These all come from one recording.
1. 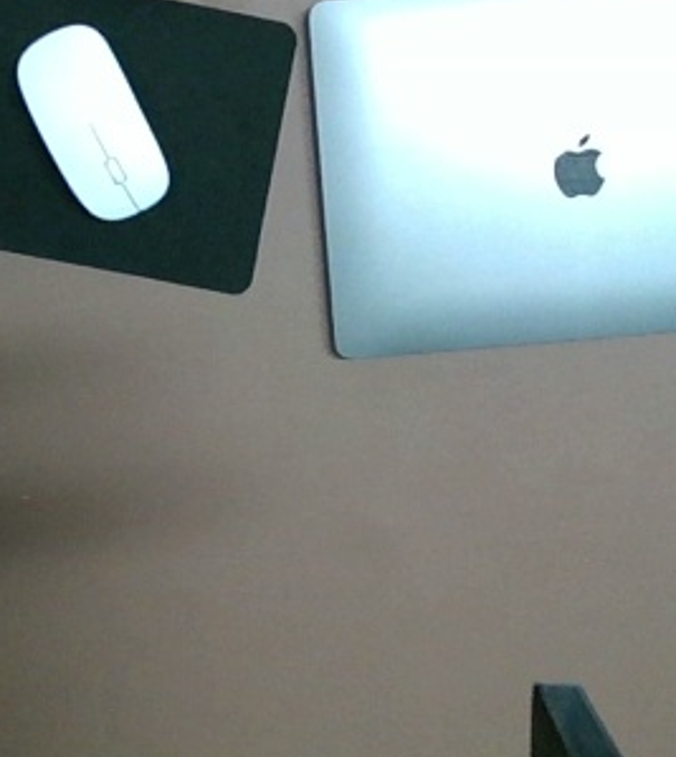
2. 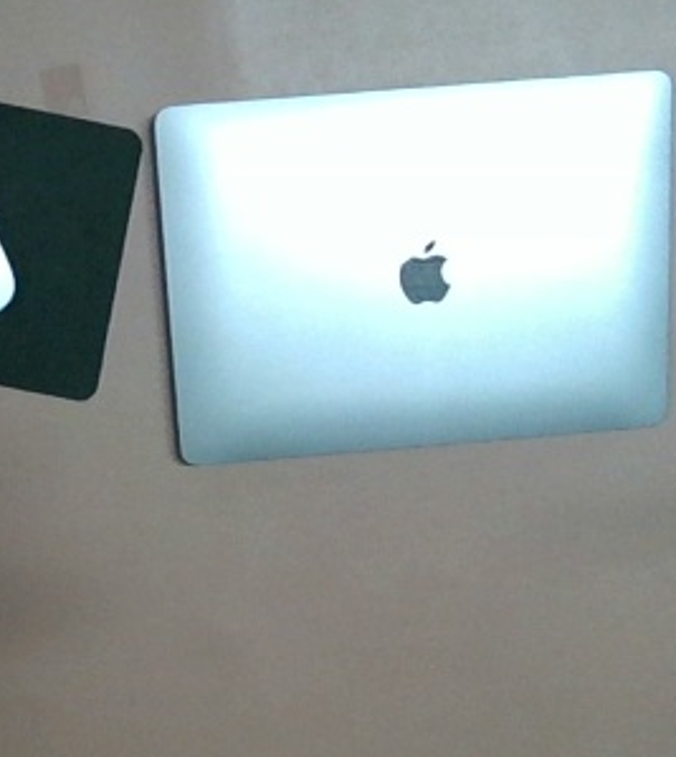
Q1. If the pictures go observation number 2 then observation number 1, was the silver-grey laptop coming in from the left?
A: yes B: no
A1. A

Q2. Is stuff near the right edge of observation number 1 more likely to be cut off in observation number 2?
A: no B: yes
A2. A

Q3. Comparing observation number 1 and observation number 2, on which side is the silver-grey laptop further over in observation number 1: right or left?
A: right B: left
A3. A

